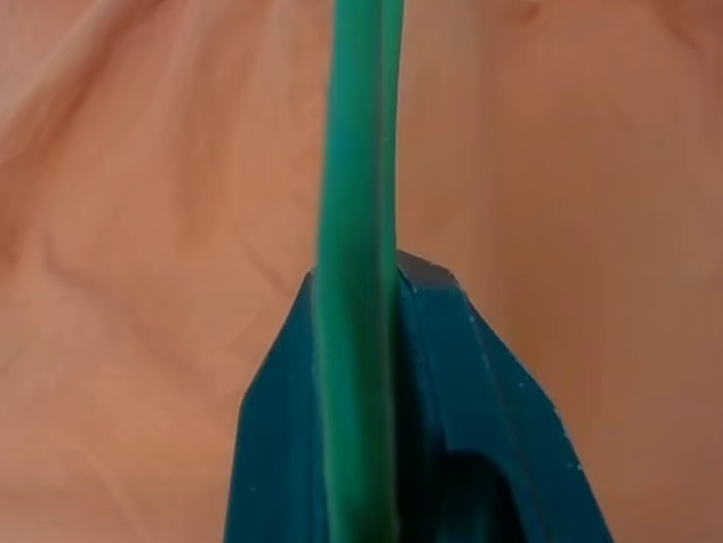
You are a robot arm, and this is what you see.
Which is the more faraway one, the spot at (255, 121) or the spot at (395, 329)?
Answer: The spot at (255, 121).
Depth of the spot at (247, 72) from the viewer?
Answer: 23.2 centimeters.
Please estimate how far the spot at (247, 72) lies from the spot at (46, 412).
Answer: 13.9 centimeters.
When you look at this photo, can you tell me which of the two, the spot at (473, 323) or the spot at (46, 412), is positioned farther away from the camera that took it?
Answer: The spot at (46, 412).
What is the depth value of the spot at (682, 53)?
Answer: 20.2 centimeters.
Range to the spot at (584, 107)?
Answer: 20.3 centimeters.
